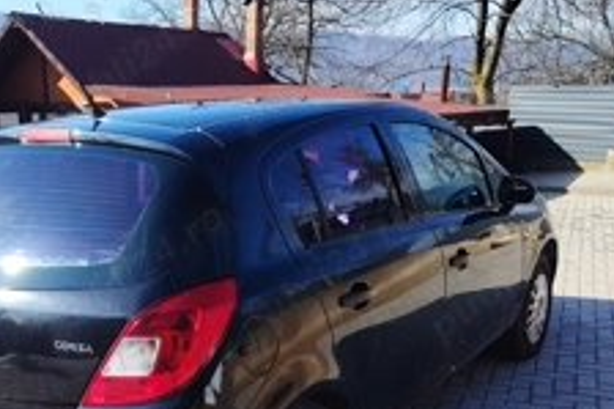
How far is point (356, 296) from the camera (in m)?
2.291
